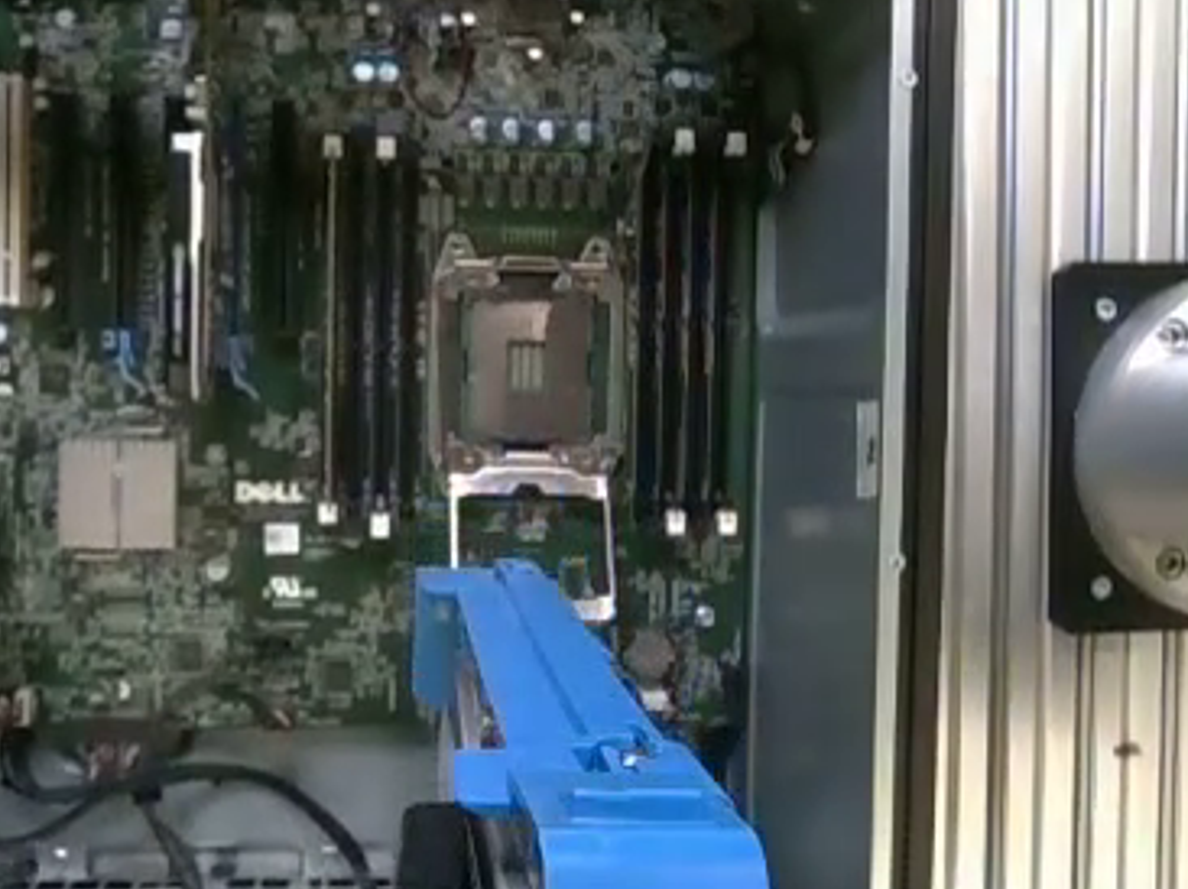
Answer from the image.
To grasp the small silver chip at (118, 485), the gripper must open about forty-four millimetres.
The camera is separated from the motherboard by four hundred ninety-eight millimetres.
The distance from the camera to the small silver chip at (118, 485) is four hundred ninety-two millimetres.
